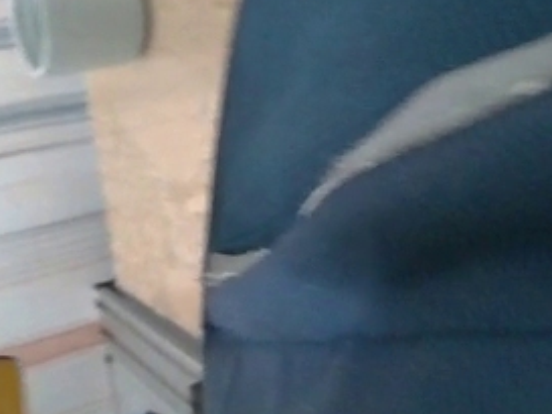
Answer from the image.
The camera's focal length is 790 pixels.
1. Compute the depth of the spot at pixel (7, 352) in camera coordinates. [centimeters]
76.8
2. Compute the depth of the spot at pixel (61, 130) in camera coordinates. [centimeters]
74.6
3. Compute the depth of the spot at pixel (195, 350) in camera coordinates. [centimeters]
60.9
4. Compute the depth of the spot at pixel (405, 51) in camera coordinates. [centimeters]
19.1
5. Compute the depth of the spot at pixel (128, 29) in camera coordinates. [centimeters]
53.0
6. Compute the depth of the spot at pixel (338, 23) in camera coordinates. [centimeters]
21.3
